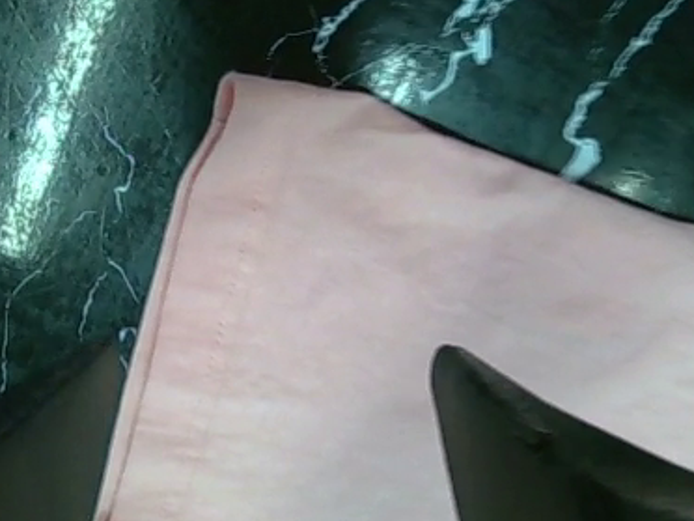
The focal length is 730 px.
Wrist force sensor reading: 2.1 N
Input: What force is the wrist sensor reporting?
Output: The wrist sensor is reporting 2.1 N.
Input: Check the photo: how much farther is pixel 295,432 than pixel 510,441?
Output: Around 6.0 in
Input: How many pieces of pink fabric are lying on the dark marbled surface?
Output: There is one piece of pink fabric.
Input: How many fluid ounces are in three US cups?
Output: 24 fluid ounces
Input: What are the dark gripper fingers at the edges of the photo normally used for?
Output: Grasping and picking up objects
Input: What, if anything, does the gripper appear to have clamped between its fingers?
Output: Nothing appears to be clamped, as the fingers are spread apart over the cloth and the surface.
